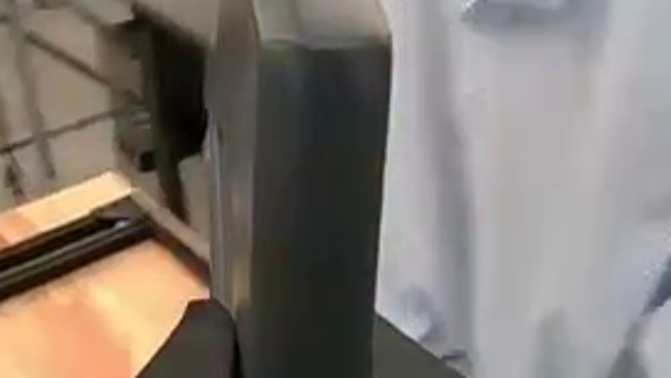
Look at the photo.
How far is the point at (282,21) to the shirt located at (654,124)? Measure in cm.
That's roughly 44.6 cm.
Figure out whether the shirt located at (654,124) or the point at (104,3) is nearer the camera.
The shirt located at (654,124) is nearer.
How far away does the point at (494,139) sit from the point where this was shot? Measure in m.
0.574 m from the camera.
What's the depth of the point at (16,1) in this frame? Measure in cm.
That's 260.1 cm.
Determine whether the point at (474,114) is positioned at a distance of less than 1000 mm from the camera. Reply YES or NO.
YES
